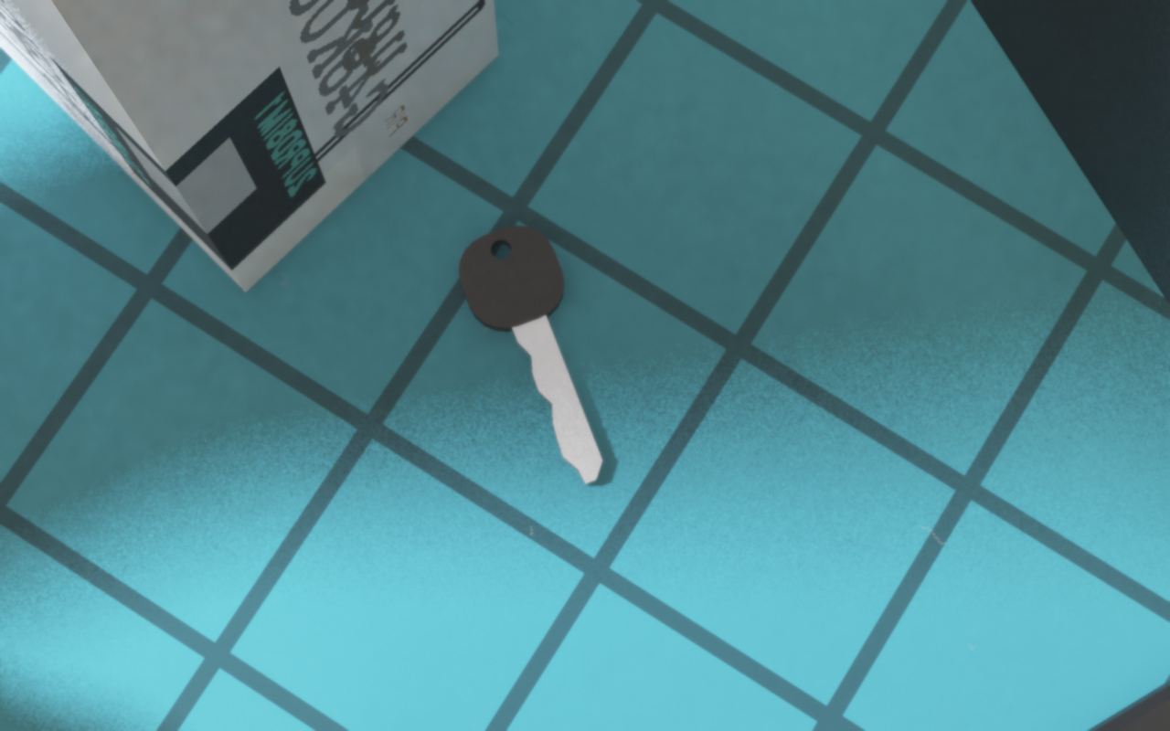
pixel (491, 323) range from camera: 37 cm
distance camera to the key seen at (526, 312): 37 cm
pixel (1062, 341) depth value: 38 cm
pixel (1033, 157) depth: 39 cm
pixel (258, 224) vs pixel (104, 90) nearer: Pixel (104, 90)
